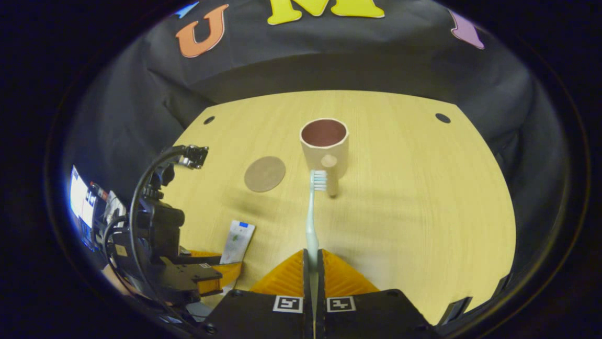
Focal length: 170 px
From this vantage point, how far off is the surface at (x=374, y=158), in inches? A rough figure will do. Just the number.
13
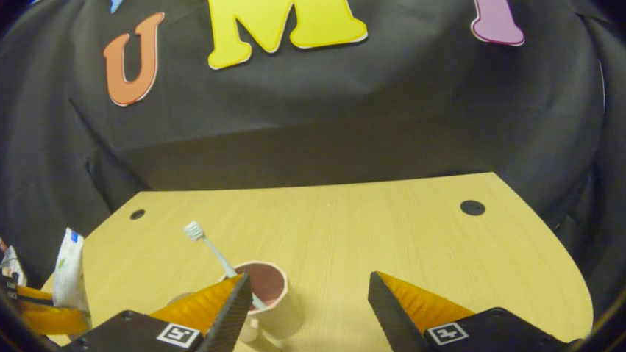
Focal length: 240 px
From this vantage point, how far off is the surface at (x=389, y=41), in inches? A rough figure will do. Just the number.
15
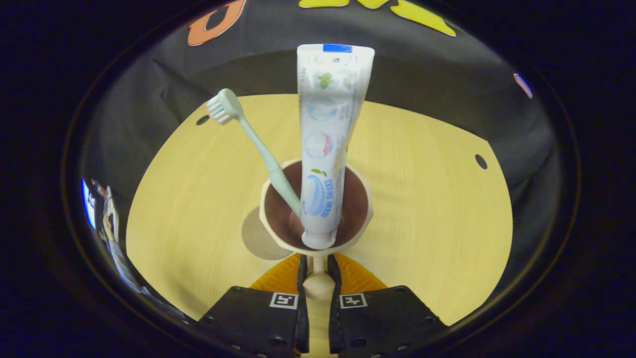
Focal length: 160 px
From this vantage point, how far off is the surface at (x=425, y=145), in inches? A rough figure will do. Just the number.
10
